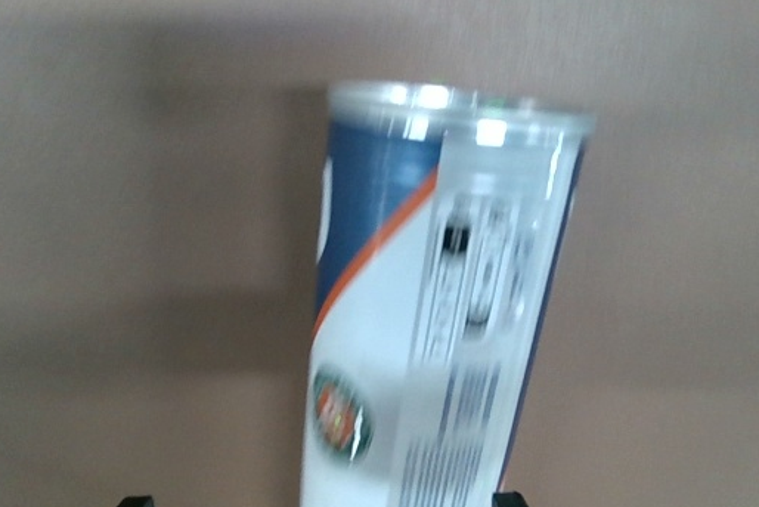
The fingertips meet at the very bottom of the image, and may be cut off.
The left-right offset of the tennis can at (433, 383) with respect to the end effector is 3 centimetres right.
